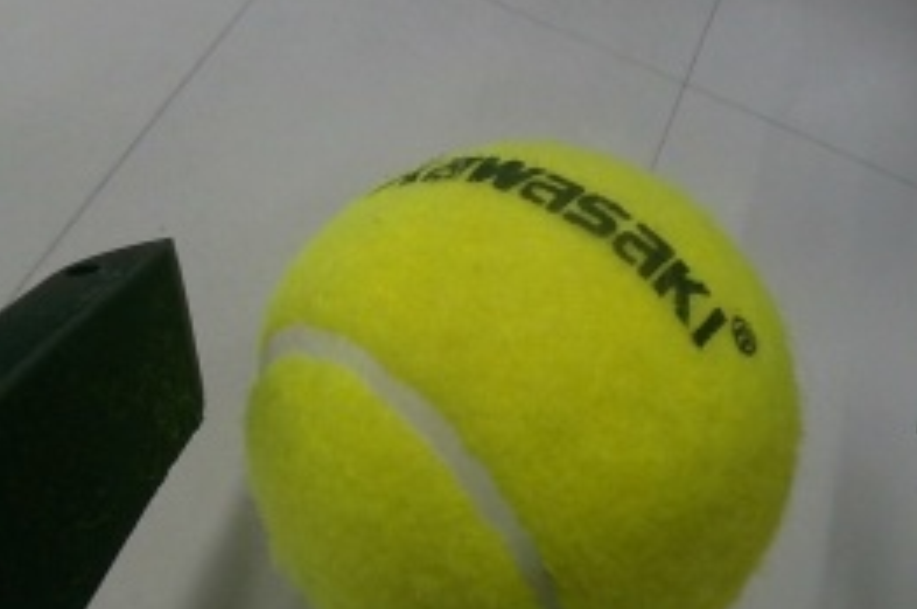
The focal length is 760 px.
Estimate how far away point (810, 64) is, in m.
0.180
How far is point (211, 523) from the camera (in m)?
0.117
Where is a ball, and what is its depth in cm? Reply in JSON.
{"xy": [526, 425], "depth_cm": 6.6}
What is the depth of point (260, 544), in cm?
11.7
